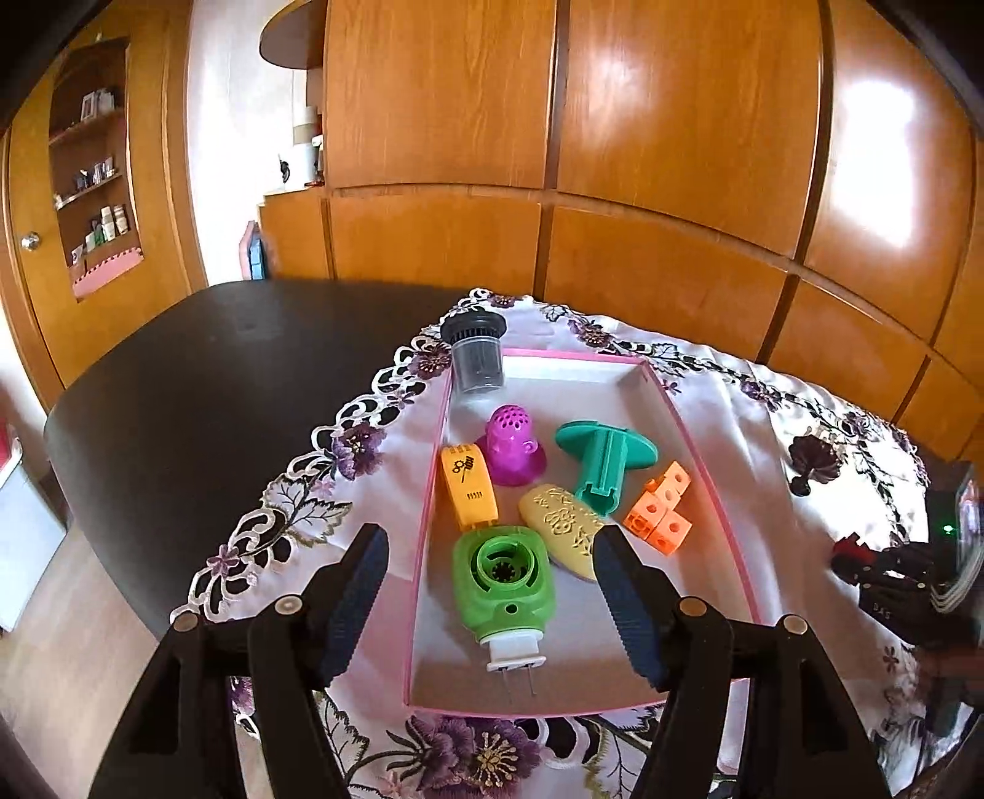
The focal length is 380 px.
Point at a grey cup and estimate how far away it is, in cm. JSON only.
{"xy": [478, 353], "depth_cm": 30.7}
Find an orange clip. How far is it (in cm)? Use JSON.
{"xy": [468, 488], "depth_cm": 22.1}
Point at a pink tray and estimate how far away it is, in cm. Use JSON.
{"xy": [435, 491], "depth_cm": 23.2}
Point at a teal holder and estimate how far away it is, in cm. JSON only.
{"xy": [606, 458], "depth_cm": 23.7}
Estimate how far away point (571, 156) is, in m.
0.404
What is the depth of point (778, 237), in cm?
36.5
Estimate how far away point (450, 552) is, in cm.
21.9
